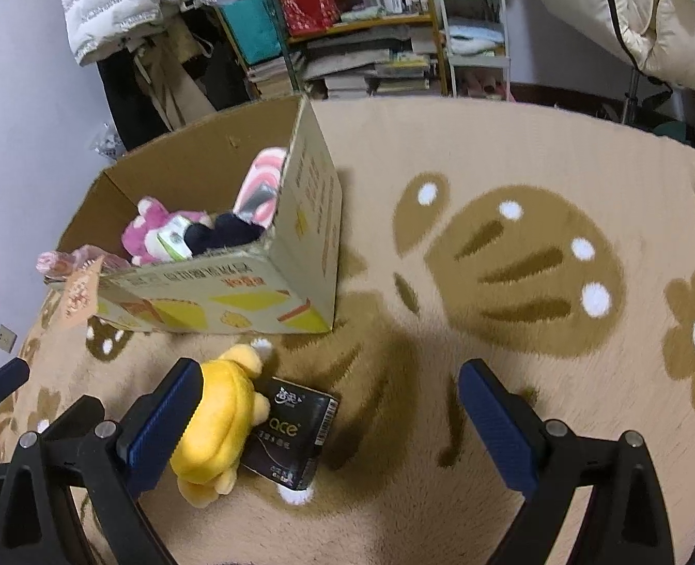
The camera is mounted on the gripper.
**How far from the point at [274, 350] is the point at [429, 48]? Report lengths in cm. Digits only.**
104.3

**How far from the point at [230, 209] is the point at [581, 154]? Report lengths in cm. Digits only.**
39.4

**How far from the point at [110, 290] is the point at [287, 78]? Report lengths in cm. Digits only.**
99.8

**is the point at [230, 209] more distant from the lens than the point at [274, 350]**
yes

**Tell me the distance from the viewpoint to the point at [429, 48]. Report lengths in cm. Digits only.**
80.6

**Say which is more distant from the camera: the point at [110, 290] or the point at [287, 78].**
point at [287, 78]

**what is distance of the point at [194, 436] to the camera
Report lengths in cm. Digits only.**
14.8

